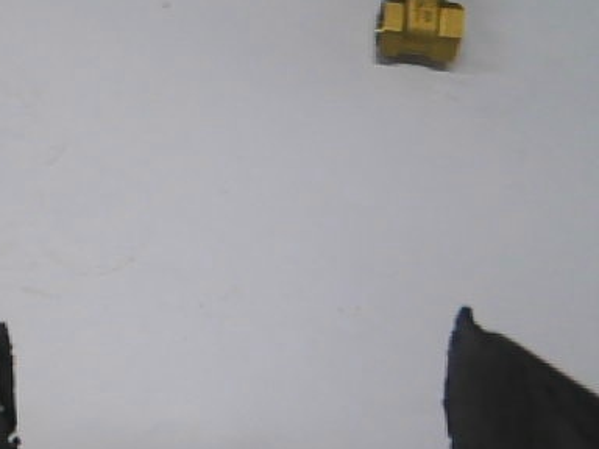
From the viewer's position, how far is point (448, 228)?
33.3 centimetres

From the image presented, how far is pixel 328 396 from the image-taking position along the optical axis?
30.4 centimetres

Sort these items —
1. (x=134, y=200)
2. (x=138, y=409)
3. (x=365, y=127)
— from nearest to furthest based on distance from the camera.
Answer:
1. (x=138, y=409)
2. (x=134, y=200)
3. (x=365, y=127)

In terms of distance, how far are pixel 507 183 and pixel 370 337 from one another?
0.304 feet

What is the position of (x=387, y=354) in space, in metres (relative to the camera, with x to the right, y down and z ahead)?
(0.035, 0.052, 0.312)

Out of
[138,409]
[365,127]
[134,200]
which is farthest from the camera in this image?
[365,127]

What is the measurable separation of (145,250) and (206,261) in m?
0.026

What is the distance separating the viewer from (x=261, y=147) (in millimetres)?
336

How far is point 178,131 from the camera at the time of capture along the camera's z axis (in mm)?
335

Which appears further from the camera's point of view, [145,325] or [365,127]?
[365,127]

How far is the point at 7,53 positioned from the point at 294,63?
0.431 ft

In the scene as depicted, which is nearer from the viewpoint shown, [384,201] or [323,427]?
[323,427]

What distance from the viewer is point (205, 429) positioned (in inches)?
11.64

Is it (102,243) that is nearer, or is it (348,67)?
(102,243)

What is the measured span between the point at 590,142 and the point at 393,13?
4.09 inches

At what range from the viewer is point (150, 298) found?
0.309 metres

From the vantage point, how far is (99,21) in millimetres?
348

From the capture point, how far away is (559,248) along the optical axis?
33.4 cm

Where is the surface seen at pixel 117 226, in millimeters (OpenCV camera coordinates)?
(-77, 1, 317)

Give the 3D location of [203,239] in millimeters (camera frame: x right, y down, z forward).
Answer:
(-40, 6, 320)

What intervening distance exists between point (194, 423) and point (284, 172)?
0.112m

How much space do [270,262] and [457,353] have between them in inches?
7.89

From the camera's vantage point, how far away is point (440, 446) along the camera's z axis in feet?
0.994
